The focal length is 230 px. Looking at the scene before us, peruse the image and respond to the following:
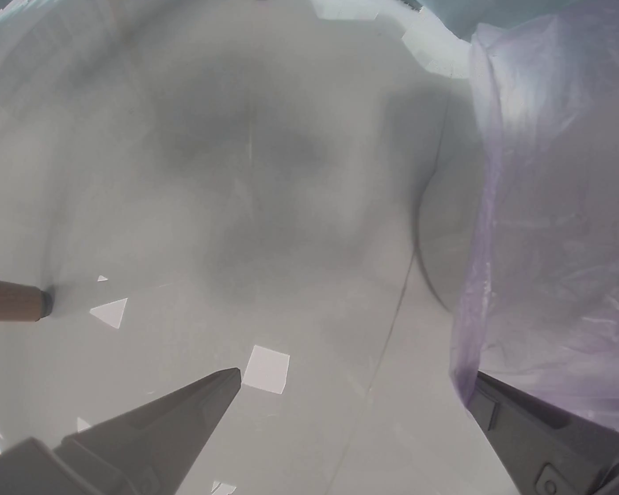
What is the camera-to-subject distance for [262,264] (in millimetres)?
185

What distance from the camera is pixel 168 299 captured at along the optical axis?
16.9cm

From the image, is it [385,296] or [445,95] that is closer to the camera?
[385,296]

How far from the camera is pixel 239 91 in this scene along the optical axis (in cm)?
20.2

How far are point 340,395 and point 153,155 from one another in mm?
275

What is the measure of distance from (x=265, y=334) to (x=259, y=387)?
4.9 cm

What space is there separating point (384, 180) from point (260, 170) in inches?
4.63

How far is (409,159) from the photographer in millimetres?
225

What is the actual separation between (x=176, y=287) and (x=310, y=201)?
0.131 metres

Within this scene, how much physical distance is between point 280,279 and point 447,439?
28.0 cm

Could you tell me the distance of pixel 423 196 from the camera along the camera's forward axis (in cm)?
22.2

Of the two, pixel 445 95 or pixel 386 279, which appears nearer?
pixel 386 279

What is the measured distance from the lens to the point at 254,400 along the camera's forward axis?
173 millimetres

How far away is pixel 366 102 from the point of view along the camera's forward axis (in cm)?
22.8

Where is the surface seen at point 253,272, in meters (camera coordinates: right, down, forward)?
(-0.045, 0.019, 0.183)

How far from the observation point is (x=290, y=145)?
202 millimetres

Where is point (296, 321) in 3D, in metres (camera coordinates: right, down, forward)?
(-0.012, 0.061, 0.185)

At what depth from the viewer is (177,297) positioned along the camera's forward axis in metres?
0.171

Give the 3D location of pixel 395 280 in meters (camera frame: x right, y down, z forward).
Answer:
(0.081, 0.031, 0.206)

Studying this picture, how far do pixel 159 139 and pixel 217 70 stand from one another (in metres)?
0.096
